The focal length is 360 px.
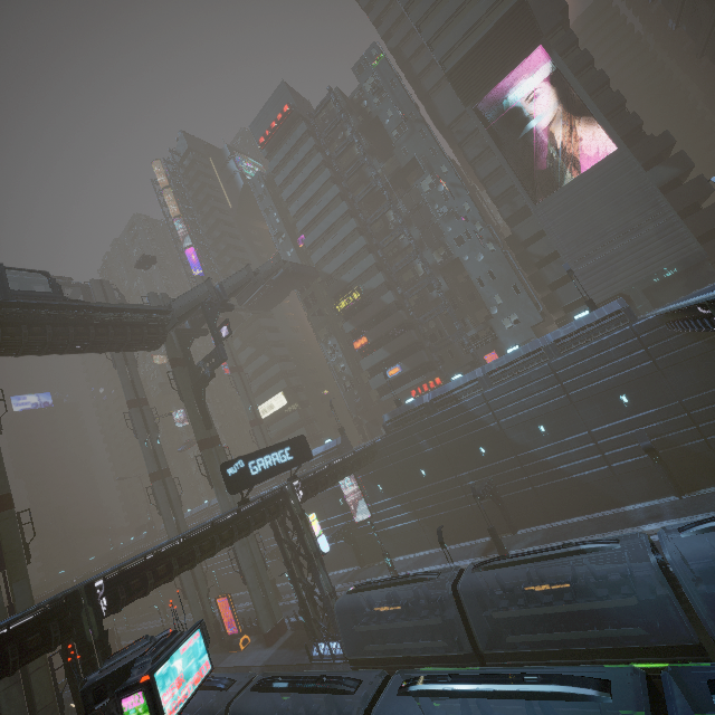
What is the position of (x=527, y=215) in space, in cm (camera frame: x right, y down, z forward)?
(2019, -1688, 4238)

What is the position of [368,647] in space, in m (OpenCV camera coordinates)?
(0.58, 15.71, 19.38)

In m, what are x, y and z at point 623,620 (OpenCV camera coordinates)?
(10.77, 10.63, 14.45)

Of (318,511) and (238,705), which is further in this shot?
(318,511)

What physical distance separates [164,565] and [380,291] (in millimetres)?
38068

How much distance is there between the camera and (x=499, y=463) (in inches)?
1248

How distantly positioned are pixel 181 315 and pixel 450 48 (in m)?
41.2

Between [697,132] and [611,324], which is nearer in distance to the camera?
[611,324]

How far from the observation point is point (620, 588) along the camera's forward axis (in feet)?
46.6

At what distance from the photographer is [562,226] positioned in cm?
3753

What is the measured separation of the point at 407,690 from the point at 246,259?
228 ft

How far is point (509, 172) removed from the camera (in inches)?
1574

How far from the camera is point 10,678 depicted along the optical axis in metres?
20.2

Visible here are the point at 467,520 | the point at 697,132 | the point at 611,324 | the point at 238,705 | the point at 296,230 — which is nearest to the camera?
the point at 238,705

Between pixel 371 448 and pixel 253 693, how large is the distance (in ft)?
75.0

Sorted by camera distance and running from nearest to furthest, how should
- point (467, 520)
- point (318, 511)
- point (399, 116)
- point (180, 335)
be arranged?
1. point (467, 520)
2. point (180, 335)
3. point (318, 511)
4. point (399, 116)

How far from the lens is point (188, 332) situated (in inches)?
1528

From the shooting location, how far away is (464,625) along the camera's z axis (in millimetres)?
16281

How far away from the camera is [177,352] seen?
37.5m

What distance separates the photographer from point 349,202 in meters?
53.1

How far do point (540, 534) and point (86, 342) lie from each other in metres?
38.6

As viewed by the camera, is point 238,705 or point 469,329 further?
point 469,329

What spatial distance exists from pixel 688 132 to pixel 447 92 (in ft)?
237
